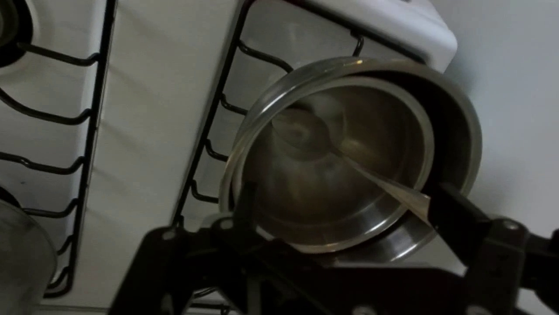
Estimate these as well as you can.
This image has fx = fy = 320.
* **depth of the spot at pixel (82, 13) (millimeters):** 293
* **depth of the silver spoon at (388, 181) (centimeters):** 30.0
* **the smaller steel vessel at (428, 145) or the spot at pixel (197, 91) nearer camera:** smaller steel vessel at (428, 145)
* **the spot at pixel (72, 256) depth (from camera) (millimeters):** 407
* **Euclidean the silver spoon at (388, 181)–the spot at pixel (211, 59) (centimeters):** 20.8
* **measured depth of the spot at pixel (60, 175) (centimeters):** 36.2
